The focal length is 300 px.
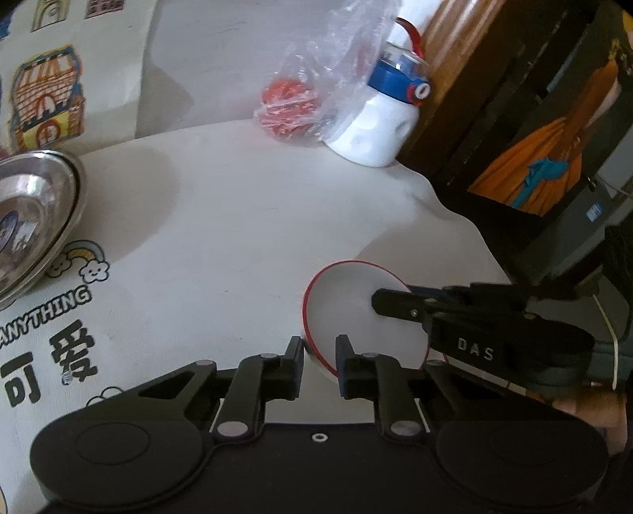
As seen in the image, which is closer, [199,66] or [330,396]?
[330,396]

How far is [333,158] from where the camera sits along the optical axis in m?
0.342

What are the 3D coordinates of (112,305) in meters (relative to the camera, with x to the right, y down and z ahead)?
(-0.131, 0.021, 0.154)

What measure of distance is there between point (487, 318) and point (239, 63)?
1.113 ft

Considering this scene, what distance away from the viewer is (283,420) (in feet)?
0.514

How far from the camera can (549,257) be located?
1.417 m

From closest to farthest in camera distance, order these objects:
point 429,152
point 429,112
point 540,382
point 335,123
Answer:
point 540,382 → point 335,123 → point 429,112 → point 429,152

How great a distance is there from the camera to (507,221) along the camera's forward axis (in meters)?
0.875

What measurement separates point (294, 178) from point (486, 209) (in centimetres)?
71.7

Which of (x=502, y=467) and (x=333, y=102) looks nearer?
(x=502, y=467)

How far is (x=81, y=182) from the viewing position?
0.158m

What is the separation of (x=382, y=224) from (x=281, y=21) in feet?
0.871

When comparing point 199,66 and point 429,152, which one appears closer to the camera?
point 199,66

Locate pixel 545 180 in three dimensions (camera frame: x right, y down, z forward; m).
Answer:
(0.727, -0.297, 0.713)

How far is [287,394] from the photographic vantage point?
97 millimetres

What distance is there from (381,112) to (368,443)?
0.326 m

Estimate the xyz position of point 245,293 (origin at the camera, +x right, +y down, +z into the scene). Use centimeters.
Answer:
(-5.0, 1.4, 19.8)

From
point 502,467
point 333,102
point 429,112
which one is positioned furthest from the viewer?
point 429,112

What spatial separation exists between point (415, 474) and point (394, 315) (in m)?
0.136

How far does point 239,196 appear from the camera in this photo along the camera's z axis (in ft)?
0.818

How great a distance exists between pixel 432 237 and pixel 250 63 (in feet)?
0.960

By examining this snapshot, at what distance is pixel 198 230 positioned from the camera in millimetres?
214

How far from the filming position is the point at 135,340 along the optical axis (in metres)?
0.150
